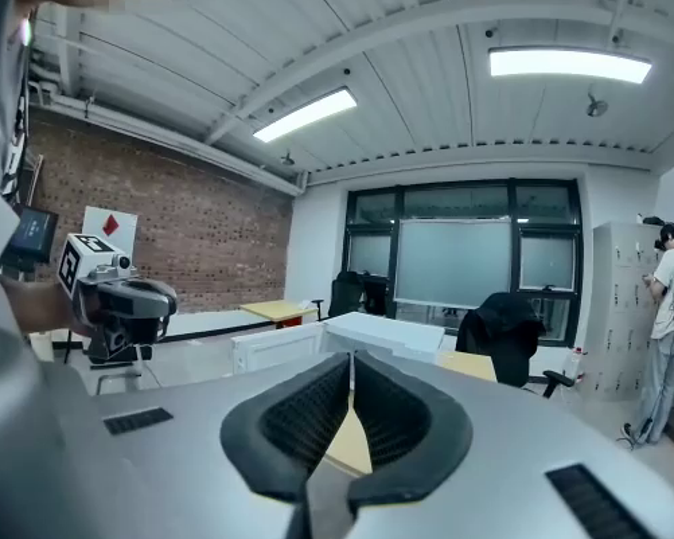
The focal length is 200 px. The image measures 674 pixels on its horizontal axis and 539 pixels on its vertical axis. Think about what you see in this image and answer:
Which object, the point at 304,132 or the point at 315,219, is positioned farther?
the point at 315,219

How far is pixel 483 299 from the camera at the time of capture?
2.53 metres

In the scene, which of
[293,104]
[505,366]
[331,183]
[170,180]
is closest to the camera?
[505,366]

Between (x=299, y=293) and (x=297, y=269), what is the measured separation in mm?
477

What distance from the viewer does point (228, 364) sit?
222.3 cm

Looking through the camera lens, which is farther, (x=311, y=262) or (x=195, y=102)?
(x=311, y=262)

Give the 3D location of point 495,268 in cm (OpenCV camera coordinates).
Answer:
(226.6, 1.5, 243.2)

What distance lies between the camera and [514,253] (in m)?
2.22

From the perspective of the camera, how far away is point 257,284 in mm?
3656

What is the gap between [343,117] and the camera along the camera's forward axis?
203.2cm

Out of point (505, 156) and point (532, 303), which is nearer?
point (532, 303)

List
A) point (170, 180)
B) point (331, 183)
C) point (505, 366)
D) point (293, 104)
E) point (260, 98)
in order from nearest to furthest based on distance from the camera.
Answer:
point (505, 366), point (260, 98), point (293, 104), point (170, 180), point (331, 183)

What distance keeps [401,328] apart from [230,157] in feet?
10.17

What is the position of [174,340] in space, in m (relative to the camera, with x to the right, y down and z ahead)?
(-2.354, 1.064, 2.458)

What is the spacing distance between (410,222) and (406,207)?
0.31 meters

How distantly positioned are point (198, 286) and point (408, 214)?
3562 millimetres

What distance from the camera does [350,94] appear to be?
1275 millimetres

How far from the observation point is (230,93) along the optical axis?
1.62 metres

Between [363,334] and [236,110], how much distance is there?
2.58m

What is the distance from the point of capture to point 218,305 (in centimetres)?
306.6

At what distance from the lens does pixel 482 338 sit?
1167 mm

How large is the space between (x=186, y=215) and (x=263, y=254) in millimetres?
1492

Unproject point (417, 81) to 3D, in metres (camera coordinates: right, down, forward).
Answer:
(0.727, -1.723, 1.331)
